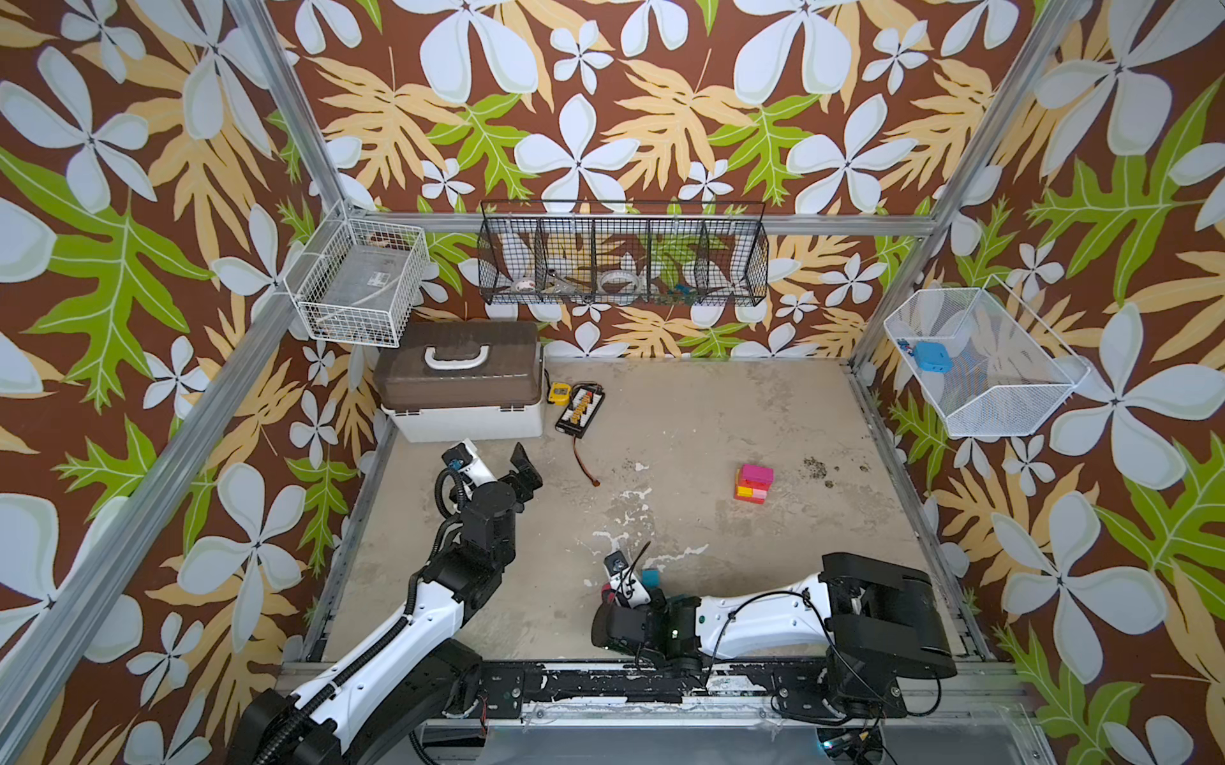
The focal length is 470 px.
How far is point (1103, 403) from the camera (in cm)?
63.1
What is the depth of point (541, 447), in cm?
106.0
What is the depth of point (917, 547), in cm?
93.0
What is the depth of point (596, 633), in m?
0.644
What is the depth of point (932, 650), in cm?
43.5
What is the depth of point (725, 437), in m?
1.086
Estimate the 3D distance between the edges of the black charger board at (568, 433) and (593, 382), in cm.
14.9
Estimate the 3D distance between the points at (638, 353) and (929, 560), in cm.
78.3
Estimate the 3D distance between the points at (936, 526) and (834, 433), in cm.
27.2
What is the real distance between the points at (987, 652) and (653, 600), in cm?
63.2
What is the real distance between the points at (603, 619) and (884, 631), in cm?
34.4
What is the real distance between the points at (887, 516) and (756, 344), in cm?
51.1
